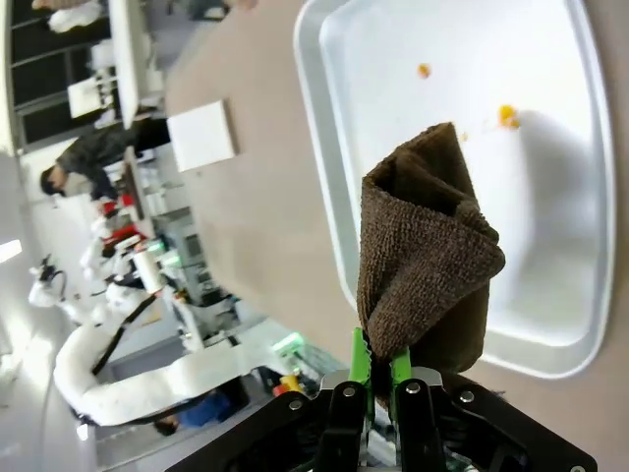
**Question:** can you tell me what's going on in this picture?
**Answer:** a gripper is holding a folded brown cloth over a white tray with a few orange bits in it, with a busy lab-like room and robot arms behind.

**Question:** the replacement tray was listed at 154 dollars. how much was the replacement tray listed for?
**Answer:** 154 dollars

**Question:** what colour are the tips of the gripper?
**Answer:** bright green

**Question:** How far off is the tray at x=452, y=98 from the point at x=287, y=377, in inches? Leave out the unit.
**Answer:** 40.0

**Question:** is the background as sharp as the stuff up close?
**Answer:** no, the background is noticeably blurrier.

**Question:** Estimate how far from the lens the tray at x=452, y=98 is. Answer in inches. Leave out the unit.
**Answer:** 10.1

